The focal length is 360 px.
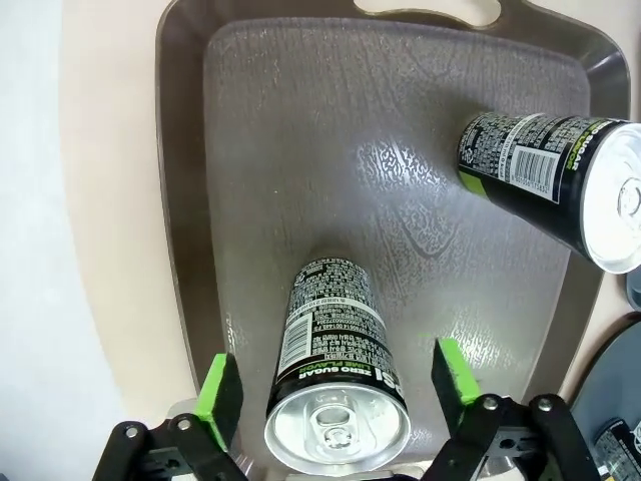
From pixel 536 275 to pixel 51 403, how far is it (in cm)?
48.2

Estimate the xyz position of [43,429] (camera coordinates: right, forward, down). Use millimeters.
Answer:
(-353, 320, 234)

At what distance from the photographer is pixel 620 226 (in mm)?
91

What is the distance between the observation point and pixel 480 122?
0.17 meters

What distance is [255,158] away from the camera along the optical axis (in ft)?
0.66

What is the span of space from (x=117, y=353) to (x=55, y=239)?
0.336 ft

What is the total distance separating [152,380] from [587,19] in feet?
1.41

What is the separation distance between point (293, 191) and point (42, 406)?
386 mm

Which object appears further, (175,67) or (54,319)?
(54,319)

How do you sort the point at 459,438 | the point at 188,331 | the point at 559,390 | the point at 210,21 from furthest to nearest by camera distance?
the point at 559,390 → the point at 188,331 → the point at 210,21 → the point at 459,438

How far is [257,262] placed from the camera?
0.22m

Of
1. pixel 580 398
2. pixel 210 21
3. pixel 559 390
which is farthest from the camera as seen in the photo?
pixel 580 398

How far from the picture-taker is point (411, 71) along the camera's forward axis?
182 millimetres

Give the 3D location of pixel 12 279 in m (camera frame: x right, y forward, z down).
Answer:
(-0.270, 0.235, 0.029)

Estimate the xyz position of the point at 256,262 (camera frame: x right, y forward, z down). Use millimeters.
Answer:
(-39, 222, 10)

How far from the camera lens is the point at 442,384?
0.12 m

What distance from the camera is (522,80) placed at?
182mm

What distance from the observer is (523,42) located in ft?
0.56

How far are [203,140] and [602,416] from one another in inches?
19.20

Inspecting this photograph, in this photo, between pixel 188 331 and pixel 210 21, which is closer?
pixel 210 21

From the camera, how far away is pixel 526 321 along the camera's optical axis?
0.790 feet

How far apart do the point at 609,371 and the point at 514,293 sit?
0.618ft

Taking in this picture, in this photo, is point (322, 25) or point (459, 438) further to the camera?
point (322, 25)
